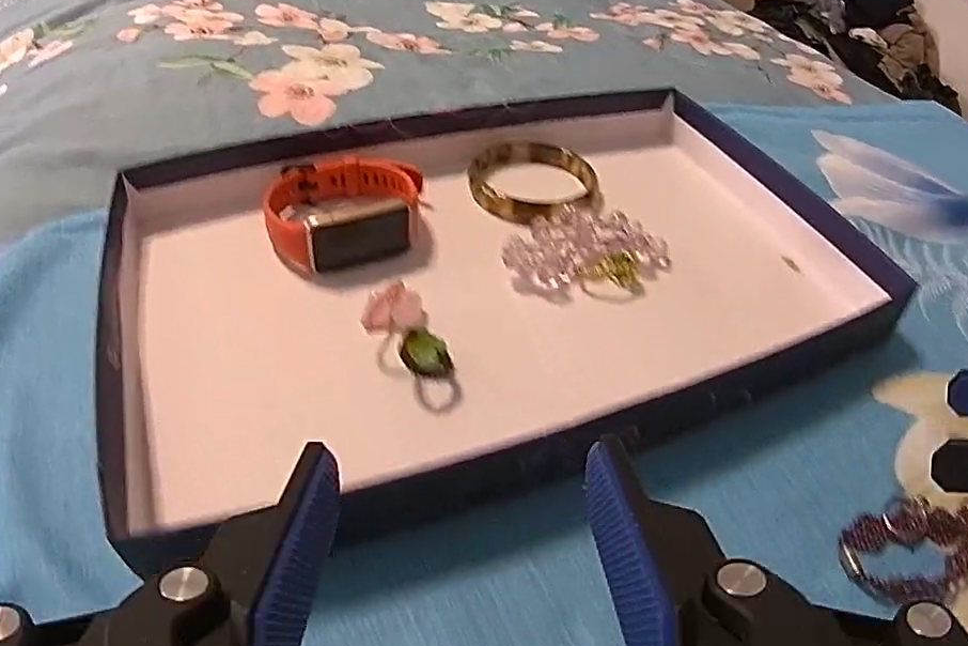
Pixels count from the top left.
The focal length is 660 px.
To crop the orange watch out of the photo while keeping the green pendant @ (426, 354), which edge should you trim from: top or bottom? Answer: top
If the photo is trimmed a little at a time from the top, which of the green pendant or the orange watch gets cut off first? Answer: the orange watch
